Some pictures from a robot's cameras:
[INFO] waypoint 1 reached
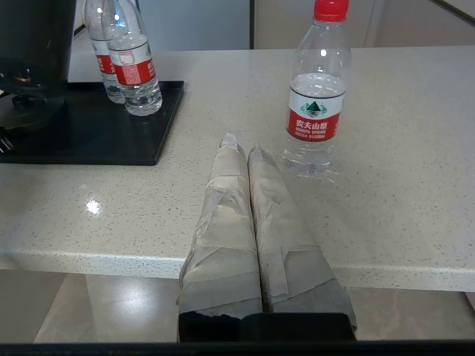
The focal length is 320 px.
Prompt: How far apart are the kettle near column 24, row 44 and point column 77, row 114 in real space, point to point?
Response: 13.5 centimeters

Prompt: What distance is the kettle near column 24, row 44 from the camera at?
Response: 43.9 centimeters

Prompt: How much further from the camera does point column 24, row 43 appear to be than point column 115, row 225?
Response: 7.6 centimeters

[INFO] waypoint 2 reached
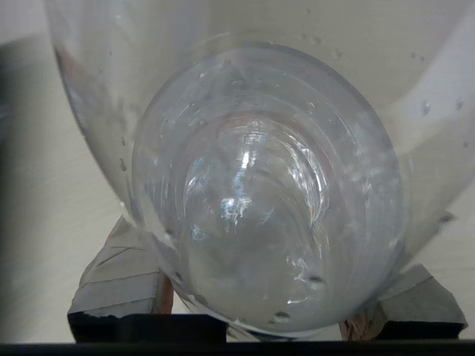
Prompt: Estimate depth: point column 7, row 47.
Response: 27.1 centimeters

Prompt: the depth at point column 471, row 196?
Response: 19.8 centimeters

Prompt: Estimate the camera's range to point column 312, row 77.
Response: 21.2 centimeters

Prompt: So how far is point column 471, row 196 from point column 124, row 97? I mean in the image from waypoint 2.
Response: 23.2 centimeters

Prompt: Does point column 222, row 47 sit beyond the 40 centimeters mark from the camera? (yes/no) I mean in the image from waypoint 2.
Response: no

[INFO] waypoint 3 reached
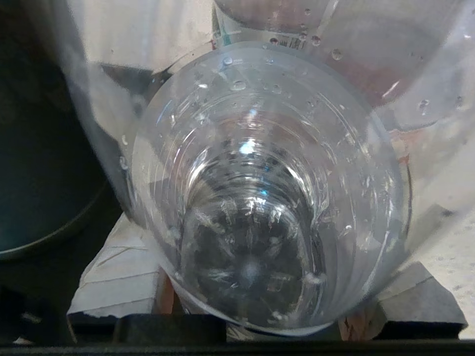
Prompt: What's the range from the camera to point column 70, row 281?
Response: 18.8 centimeters

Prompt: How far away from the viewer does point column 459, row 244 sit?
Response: 22.4 centimeters

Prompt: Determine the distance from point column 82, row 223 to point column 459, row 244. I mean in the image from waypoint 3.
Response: 25.4 centimeters

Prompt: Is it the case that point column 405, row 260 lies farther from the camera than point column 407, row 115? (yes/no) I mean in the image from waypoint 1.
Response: no

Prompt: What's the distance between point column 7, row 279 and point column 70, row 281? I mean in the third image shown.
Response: 3.8 centimeters

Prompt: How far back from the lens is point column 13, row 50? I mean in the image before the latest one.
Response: 27.0 centimeters

